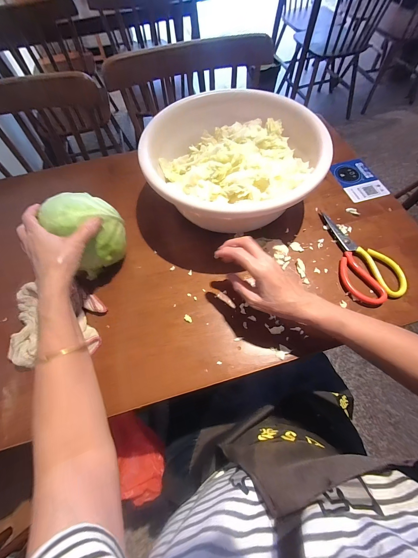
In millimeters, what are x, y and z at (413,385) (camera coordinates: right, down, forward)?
(267, 139, 307)

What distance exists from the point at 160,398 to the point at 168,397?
0.01 m

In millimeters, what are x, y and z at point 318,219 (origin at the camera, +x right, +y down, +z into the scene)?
(232, -126, 499)

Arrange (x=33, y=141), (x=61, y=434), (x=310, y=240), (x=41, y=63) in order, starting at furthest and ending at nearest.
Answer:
(x=41, y=63), (x=33, y=141), (x=310, y=240), (x=61, y=434)

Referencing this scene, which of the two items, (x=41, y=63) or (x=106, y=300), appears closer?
(x=106, y=300)

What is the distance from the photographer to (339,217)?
0.50 meters

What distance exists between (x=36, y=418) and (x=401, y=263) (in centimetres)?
61.5

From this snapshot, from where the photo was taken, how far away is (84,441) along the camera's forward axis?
10.67 inches

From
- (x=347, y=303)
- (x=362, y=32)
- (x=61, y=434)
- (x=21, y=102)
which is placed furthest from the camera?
(x=362, y=32)

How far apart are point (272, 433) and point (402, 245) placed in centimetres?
43.7

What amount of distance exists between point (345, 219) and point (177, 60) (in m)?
0.61

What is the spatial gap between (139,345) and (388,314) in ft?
1.39

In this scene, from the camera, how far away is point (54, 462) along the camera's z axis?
25.1 cm

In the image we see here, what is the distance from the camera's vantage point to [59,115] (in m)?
0.63

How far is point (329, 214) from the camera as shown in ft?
1.67

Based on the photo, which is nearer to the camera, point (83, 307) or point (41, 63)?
point (83, 307)

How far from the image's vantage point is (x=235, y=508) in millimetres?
210

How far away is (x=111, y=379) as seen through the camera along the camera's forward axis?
363 millimetres

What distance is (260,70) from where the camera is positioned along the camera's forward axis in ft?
6.03

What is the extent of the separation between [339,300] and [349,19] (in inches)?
80.68

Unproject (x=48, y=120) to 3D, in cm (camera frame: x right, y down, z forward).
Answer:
(-43.8, -43.2, 64.3)

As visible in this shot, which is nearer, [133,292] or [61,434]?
[61,434]

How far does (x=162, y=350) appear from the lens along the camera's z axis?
0.39 meters
